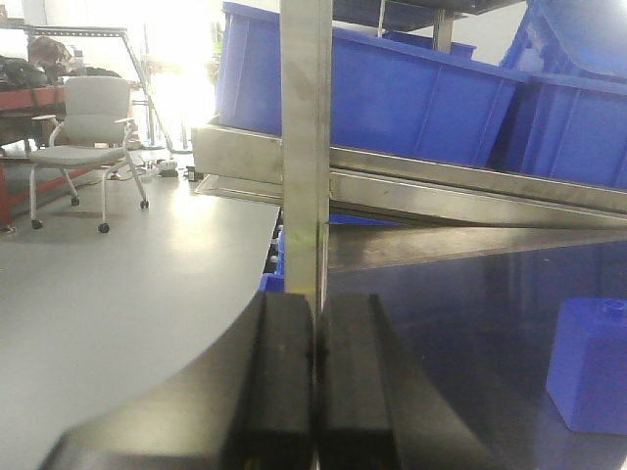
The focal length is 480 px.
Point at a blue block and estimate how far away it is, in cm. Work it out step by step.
Location: (594, 366)
Edges: (586, 298), (586, 432)
Apparent span = 432 - 298 = 134 px
True span ≈ 8.0 cm
Depth = focal length × true span / apparent span = 480 × 8.0 / 134 = 28.7 cm
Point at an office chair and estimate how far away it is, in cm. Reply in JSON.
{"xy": [88, 136], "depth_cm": 271.7}
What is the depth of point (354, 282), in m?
0.486
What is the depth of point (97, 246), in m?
2.395
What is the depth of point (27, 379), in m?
1.430
